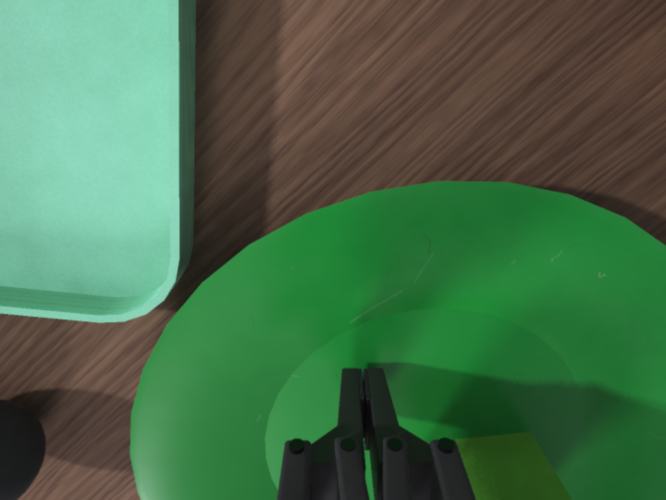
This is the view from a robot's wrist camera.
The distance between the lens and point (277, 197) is 14 cm.
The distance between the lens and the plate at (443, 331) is 16 cm.
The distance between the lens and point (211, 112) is 13 cm.
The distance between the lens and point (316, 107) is 13 cm.
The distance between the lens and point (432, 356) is 17 cm.
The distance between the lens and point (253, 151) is 14 cm.
